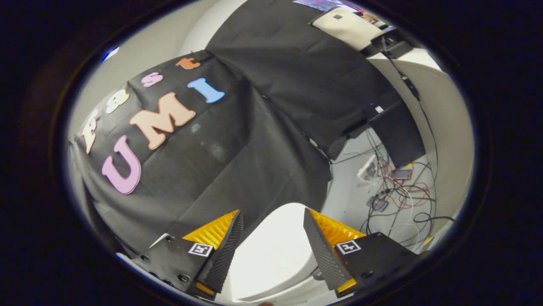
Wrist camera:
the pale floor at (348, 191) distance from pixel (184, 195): 93.8cm
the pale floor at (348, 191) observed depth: 76.3cm
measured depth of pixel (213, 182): 67.9cm
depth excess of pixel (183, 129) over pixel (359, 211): 9.1cm
